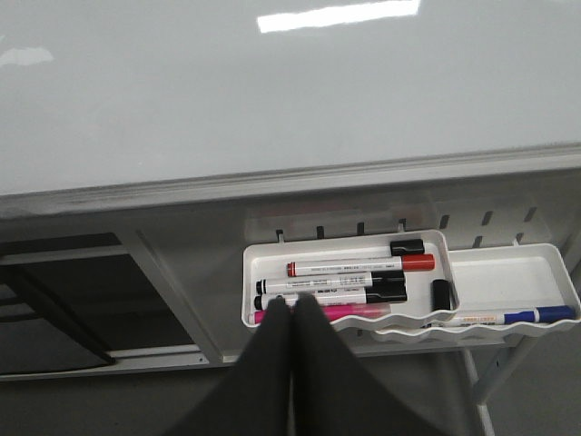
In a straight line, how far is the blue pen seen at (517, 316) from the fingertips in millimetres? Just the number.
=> 382
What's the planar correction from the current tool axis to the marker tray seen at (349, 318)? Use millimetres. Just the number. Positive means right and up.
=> (+52, -160)
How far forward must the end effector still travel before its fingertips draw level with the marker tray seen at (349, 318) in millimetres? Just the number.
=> 237
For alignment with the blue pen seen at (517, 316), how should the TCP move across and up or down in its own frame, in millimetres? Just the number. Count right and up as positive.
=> (+216, -176)
